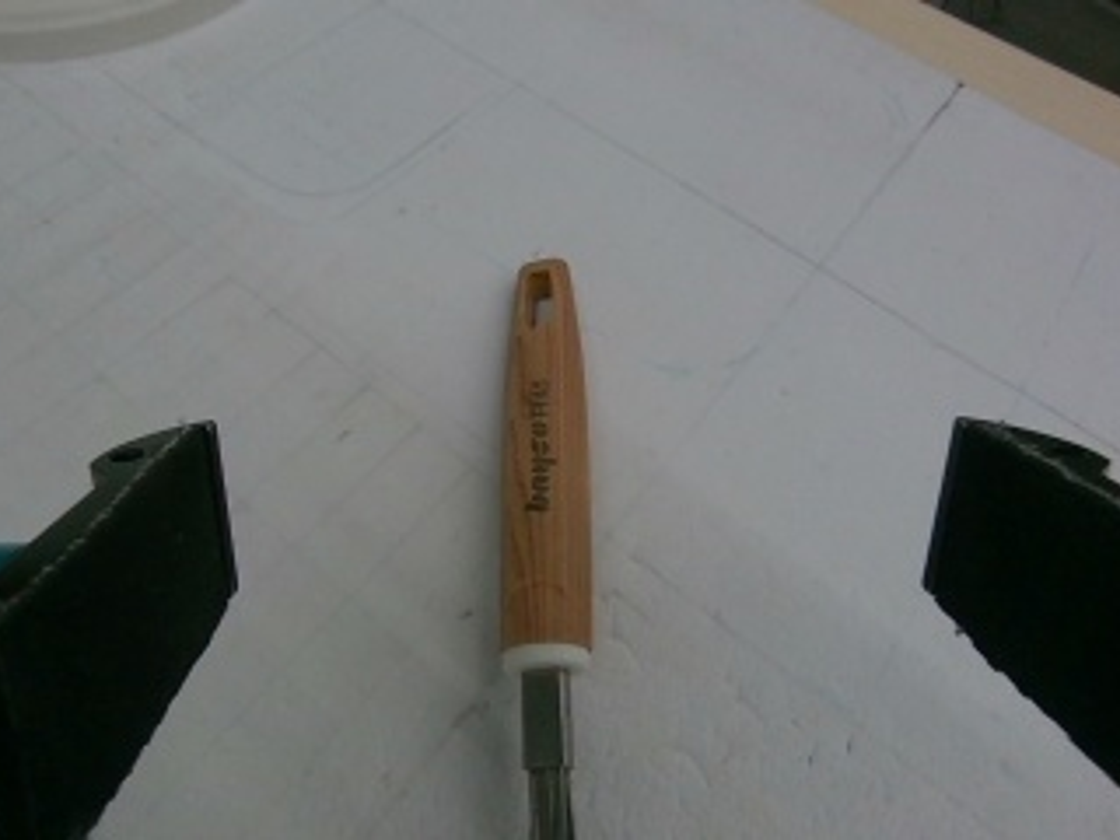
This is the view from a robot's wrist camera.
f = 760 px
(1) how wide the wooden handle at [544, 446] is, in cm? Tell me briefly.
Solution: The real-world width of the wooden handle at [544, 446] is close to 2.0 centimetres.
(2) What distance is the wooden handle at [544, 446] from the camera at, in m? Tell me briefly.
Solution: The distance from the camera to the wooden handle at [544, 446] is 0.191 metres.
